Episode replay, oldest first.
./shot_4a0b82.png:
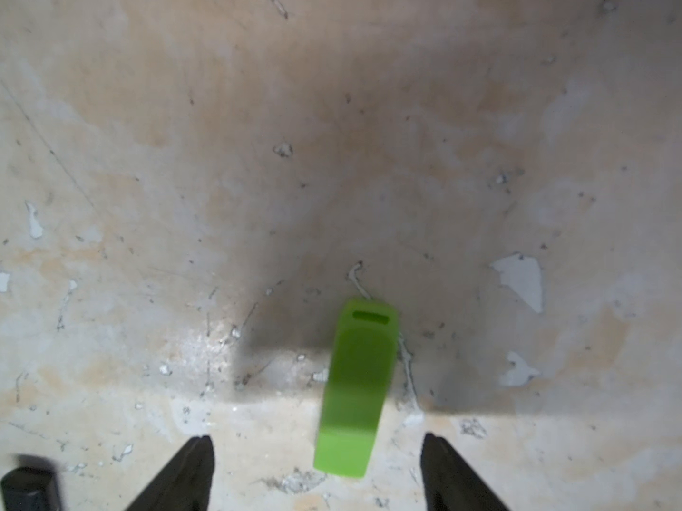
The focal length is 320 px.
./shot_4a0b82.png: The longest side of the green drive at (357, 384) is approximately 5 centimetres.
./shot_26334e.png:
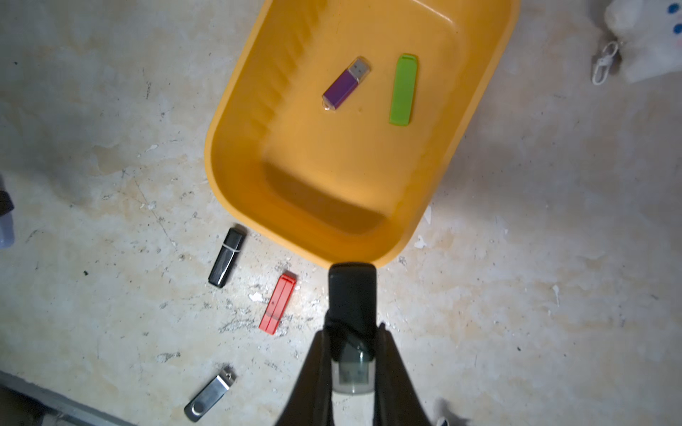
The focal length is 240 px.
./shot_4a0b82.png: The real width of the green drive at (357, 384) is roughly 2 centimetres.
